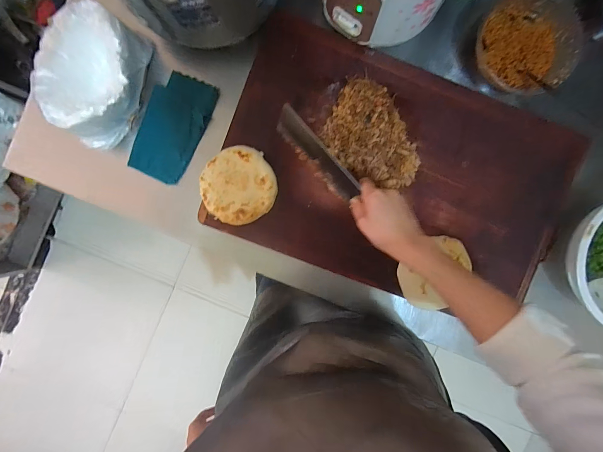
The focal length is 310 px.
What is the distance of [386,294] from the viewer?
0.560 m

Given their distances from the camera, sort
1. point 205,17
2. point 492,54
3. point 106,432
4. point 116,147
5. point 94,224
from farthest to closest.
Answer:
point 106,432
point 94,224
point 116,147
point 492,54
point 205,17

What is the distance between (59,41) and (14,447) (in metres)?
1.748

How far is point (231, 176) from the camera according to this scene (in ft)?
1.670

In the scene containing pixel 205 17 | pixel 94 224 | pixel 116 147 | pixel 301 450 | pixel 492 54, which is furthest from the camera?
pixel 94 224

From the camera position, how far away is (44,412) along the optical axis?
1.432m

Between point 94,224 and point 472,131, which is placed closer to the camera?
point 472,131

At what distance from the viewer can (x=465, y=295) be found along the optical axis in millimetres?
358

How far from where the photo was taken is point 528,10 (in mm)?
471

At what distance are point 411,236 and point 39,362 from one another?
5.777 feet

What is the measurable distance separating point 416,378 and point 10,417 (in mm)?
1817

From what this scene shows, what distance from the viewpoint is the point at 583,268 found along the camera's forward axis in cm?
45.9

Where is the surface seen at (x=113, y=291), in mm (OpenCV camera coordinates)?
(-866, 305, 1477)

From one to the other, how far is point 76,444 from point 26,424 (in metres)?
0.220

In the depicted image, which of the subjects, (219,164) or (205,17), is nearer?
(205,17)

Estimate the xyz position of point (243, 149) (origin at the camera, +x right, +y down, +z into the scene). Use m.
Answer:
(-0.093, -0.126, 0.505)

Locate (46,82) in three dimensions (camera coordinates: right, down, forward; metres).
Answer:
(-0.365, -0.206, 0.463)

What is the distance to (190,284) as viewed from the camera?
54.00 inches

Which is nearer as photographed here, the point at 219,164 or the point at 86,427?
the point at 219,164

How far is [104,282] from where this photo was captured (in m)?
1.445

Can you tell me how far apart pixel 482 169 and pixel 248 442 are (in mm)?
521

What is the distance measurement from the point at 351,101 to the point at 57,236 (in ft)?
4.520

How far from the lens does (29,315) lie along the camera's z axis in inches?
54.08
